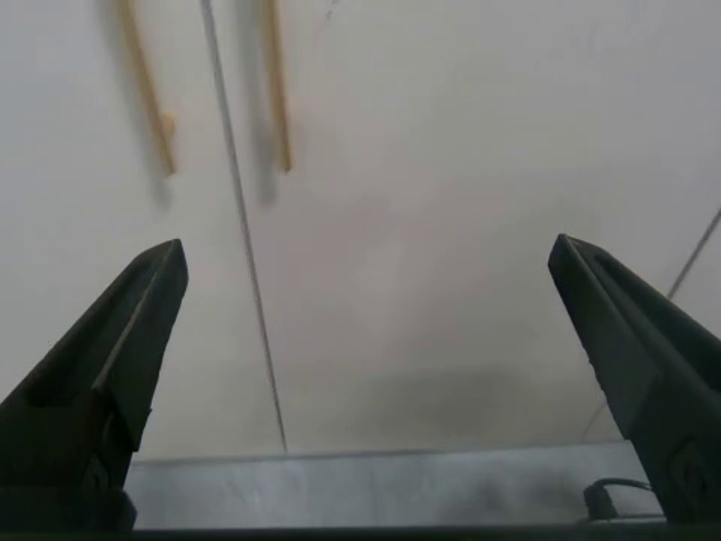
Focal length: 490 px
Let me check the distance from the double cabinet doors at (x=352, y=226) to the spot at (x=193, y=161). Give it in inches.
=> 5.2
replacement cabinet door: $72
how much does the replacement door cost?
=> the replacement cabinet door costs $72.
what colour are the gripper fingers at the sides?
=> they're a very dark, nearly black colour.
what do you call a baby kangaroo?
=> a joey
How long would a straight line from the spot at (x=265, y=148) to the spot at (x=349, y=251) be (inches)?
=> 4.6
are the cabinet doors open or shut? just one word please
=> shut
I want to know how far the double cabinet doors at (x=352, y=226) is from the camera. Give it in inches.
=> 15.5
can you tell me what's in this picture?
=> it's a close view of pale cabinet doors with two long light-wood-coloured handles, seen between the dark fingers of a gripper.
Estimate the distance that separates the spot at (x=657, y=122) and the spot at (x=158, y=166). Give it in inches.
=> 14.3
